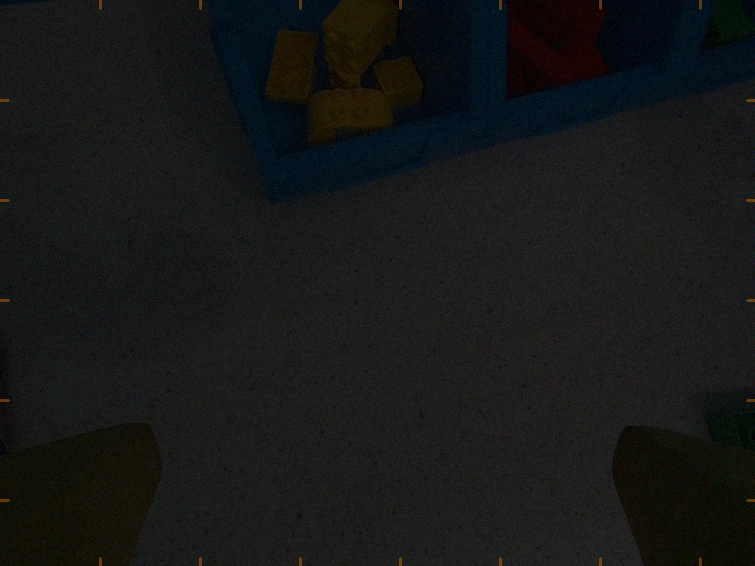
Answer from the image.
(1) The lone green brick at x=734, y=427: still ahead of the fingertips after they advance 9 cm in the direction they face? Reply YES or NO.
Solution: YES
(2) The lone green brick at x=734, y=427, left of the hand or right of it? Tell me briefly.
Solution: The lone green brick at x=734, y=427? right.
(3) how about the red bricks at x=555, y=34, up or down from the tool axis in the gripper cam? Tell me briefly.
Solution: The gripper should go up.
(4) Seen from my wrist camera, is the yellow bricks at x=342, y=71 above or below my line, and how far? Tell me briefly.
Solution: Estimate: 5.8 cm up.
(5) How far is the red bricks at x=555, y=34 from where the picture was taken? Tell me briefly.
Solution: 35.0 cm.
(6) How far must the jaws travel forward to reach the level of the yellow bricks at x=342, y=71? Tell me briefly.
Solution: Close to 30.2 cm.
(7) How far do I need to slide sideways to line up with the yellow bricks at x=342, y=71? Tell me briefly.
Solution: It's 3.2 cm left.
